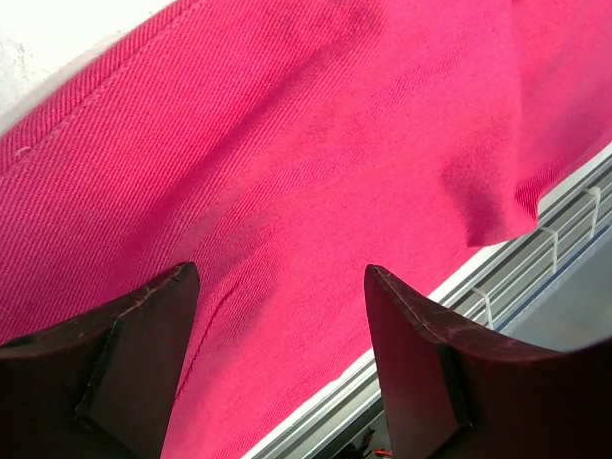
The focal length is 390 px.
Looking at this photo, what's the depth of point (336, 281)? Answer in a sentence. Point (336, 281) sits about 8.6 inches away.
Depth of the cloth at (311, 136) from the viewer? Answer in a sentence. It's about 6.3 inches away.
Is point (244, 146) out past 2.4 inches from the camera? yes
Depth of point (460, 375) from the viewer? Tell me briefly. Depth: 2.5 inches.
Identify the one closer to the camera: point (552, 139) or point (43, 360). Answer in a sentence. Point (43, 360) is the nearer one.
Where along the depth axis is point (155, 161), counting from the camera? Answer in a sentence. That's 5.4 inches.
